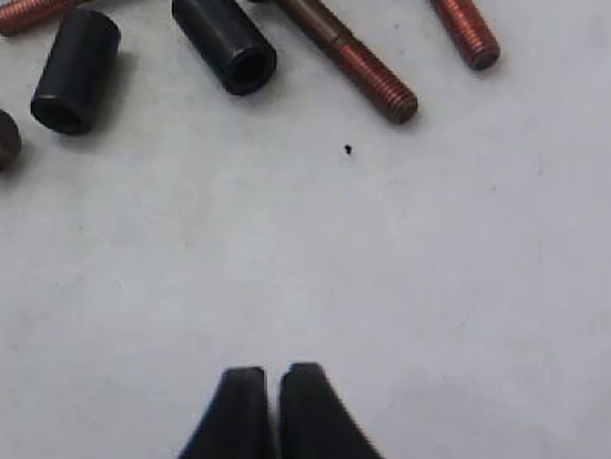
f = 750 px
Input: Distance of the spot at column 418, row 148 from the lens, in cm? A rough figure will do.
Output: 20 centimeters
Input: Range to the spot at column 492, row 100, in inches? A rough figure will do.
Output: 8 inches
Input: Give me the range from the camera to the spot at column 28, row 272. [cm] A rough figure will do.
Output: 19 centimeters
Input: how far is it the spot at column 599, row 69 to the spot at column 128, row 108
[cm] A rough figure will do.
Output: 13 centimeters
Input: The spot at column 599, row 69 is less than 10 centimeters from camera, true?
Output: No
